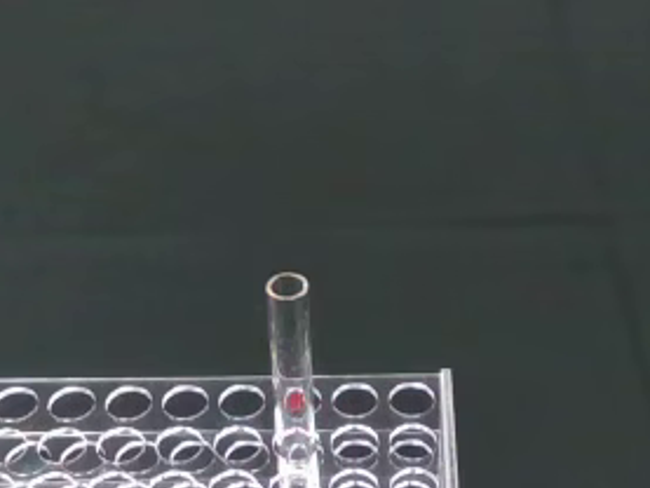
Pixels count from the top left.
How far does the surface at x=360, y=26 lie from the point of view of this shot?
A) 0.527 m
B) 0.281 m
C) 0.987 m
C
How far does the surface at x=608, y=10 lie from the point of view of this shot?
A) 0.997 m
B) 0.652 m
A
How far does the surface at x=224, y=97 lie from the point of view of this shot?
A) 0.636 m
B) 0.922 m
B
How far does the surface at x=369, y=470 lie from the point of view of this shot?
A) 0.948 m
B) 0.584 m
B
